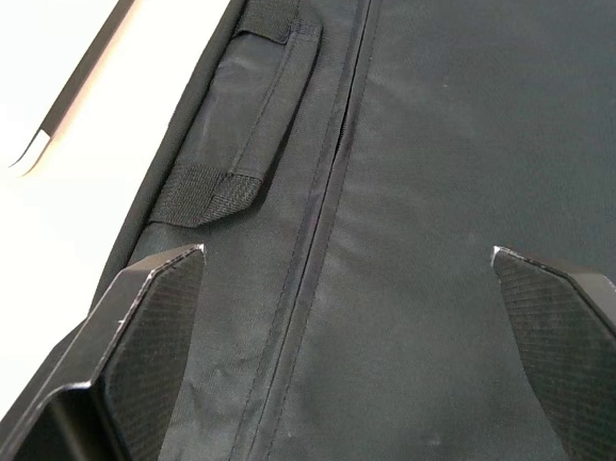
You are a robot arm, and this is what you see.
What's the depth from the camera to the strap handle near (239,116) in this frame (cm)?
Looks like 23.2 cm.

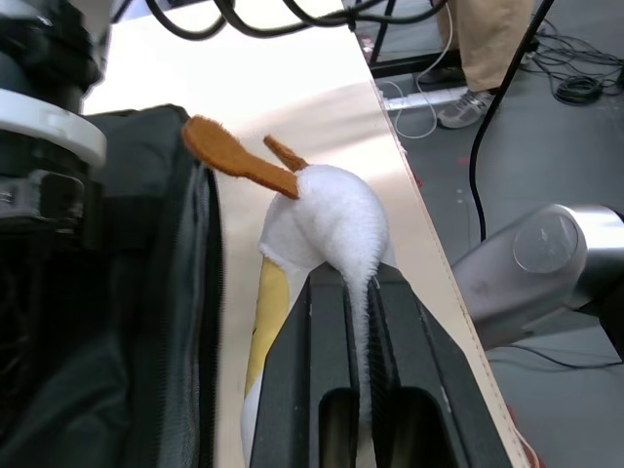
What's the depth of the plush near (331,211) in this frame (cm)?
Looks like 9.2 cm.

